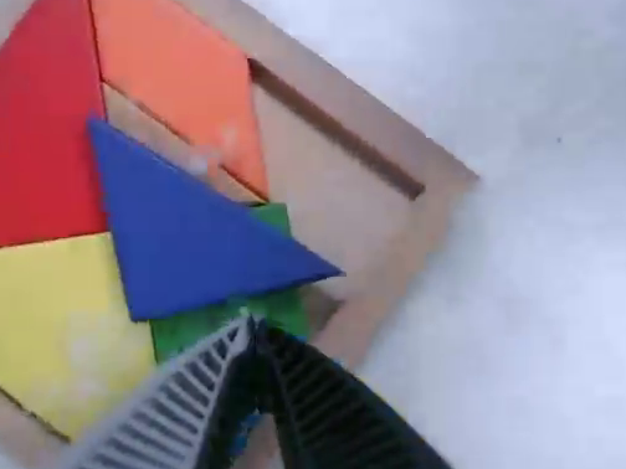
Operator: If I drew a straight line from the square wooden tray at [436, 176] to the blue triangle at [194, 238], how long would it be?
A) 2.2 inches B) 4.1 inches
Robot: A) 2.2 inches
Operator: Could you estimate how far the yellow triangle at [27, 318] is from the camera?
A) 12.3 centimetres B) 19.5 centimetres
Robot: A) 12.3 centimetres
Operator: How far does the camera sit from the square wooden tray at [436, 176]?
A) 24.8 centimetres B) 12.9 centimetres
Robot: B) 12.9 centimetres
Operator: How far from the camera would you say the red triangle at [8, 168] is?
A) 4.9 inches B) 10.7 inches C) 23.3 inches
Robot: A) 4.9 inches
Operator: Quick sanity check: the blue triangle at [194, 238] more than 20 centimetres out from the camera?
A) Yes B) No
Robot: B) No
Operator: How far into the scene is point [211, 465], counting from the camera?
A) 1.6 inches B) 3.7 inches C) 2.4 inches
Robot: B) 3.7 inches
